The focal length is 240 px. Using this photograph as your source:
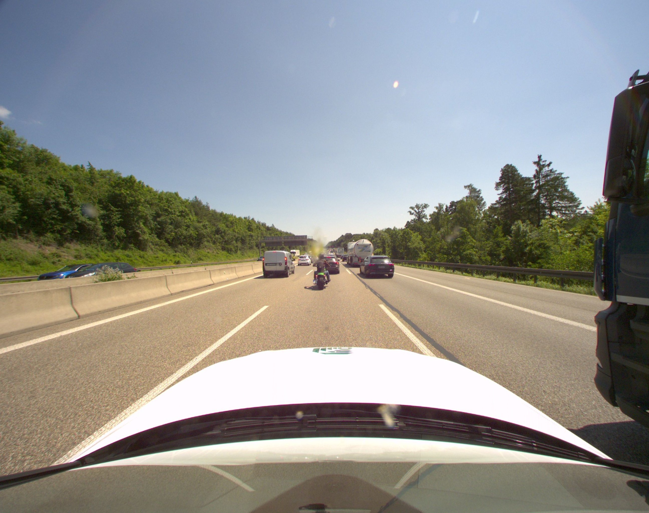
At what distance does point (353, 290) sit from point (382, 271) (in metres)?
5.37

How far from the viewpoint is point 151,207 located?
49.2 m

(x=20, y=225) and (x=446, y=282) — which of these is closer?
(x=446, y=282)

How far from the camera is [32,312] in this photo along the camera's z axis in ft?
17.7

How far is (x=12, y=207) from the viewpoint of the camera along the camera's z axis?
26.3m

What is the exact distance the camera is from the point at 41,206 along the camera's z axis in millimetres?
31125

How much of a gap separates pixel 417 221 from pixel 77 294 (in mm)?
78095

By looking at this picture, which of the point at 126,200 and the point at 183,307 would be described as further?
the point at 126,200

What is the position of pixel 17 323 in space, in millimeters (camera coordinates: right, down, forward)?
(-6488, 1404, 5058)

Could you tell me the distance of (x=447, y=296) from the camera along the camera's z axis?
28.2 ft

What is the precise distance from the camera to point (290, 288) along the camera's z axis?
36.5 feet

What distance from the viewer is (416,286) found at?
37.6ft

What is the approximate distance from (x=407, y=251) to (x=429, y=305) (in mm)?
61129

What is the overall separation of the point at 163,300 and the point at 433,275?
15.6 meters

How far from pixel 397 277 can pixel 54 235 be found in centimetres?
4423

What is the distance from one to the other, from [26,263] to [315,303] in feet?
121

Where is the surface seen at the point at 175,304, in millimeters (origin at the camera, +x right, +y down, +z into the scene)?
(-5019, 1596, 7923)

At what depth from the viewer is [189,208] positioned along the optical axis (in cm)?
6822

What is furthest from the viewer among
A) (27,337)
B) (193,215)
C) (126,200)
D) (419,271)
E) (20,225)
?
(193,215)

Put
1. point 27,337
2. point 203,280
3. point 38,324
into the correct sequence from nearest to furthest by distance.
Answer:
point 27,337, point 38,324, point 203,280

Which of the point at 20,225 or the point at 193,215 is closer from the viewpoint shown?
the point at 20,225

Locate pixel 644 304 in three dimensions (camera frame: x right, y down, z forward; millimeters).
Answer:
(2344, 361, 1805)

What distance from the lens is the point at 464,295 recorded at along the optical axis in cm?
872
